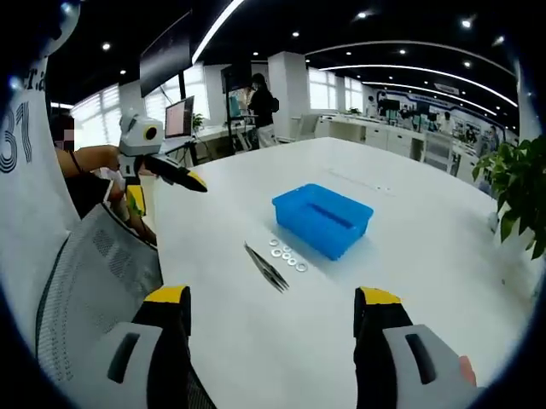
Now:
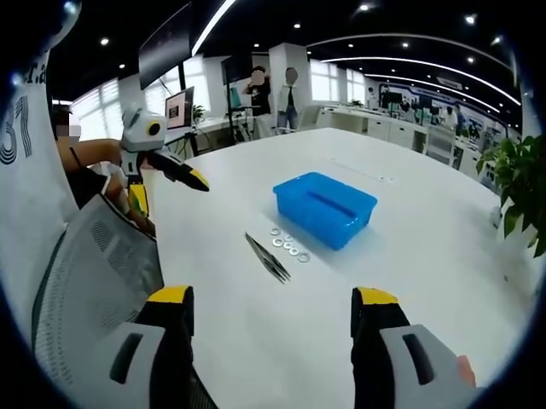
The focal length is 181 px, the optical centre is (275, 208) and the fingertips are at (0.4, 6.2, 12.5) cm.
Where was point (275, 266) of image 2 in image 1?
[273, 276]
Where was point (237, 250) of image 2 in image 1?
[237, 261]
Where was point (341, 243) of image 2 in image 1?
[338, 253]
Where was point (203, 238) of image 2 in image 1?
[203, 248]
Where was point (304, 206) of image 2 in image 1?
[303, 217]
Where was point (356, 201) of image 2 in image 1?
[353, 212]
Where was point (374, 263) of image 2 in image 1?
[371, 272]
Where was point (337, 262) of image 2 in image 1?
[334, 272]
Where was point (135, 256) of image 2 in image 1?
[134, 262]
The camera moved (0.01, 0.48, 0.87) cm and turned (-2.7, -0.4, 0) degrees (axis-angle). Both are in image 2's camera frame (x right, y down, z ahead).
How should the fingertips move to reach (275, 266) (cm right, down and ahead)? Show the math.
Match in image 1: (273, 276)
Lens distortion: small
With the camera's turn undone = (273, 276) rotated by (2.7, 0.4, 0) degrees = (274, 266)
Parallax in x = 274 - 275 = -1 px, too small to triangulate
Estimated depth: about 25.7 cm
Right of the camera: about 0.0 cm
Down from the camera: about 8.6 cm
From the fingertips = (right, down, depth) - fingertips = (0.0, 8.6, 25.7) - (0.4, 6.2, 12.5) = (-0.4, 2.4, 13.2) cm
Would the fingertips close on that exact spot? no
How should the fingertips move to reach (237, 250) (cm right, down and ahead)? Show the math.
Match in image 1: (237, 261)
Lens distortion: small
With the camera's turn undone = (237, 261) rotated by (2.7, 0.4, 0) degrees = (239, 252)
Parallax in x = 239 - 237 = 2 px, too small to triangulate
Estimated depth: about 28.7 cm
Right of the camera: about -6.2 cm
Down from the camera: about 7.0 cm
From the fingertips = (right, down, depth) - fingertips = (-6.2, 7.0, 28.7) - (0.4, 6.2, 12.5) = (-6.6, 0.8, 16.2) cm
Would the fingertips close on that exact spot? no
